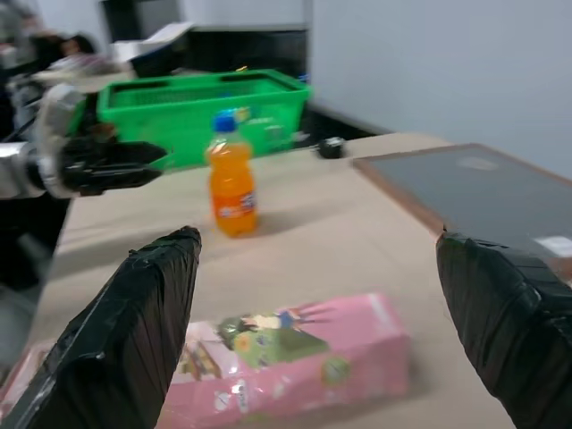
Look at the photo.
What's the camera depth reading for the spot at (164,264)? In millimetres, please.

79 mm

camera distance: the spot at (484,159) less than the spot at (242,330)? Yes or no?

No

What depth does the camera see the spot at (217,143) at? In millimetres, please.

430 mm

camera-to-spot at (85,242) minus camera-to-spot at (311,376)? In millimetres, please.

228 mm

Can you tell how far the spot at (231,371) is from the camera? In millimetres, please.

244 mm

